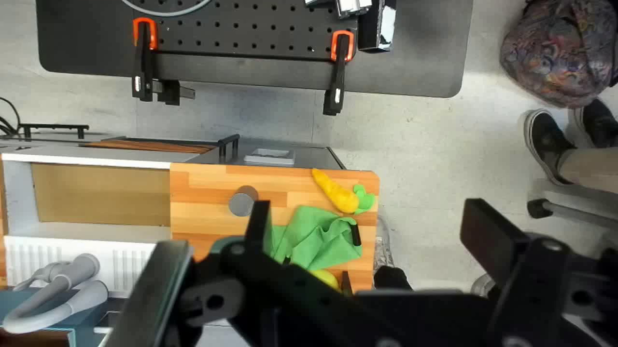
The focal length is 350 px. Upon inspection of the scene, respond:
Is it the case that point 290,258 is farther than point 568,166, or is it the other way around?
point 568,166

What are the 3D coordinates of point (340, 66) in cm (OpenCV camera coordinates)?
(4.3, -14.3, 47.2)

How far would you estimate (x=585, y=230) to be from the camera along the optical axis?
1.258 meters

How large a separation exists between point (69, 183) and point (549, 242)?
0.877m

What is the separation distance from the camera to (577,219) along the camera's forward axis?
1247 mm

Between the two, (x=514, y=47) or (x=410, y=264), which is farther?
(x=410, y=264)

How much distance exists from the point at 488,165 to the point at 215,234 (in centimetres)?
97.9

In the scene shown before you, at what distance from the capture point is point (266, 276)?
3.68 inches

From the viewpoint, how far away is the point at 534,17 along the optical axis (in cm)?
107.7

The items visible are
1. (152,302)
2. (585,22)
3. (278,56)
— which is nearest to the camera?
(152,302)

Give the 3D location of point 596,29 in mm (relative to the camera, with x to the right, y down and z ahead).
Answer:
(803, -402, 988)

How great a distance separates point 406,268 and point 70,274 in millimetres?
1036

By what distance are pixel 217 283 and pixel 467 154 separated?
1.252m

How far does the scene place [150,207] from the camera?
30.54 inches

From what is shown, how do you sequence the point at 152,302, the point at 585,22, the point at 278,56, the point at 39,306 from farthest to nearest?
the point at 585,22 → the point at 39,306 → the point at 278,56 → the point at 152,302

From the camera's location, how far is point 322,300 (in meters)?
0.084

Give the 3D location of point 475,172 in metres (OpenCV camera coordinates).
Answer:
(0.582, -0.003, 1.230)

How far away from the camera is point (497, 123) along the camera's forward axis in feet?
3.951

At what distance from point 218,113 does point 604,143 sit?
126.9 cm

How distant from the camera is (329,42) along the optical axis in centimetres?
48.1

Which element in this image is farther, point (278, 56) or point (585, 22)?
point (585, 22)

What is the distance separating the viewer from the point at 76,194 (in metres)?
0.768

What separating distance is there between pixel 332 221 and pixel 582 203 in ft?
3.409
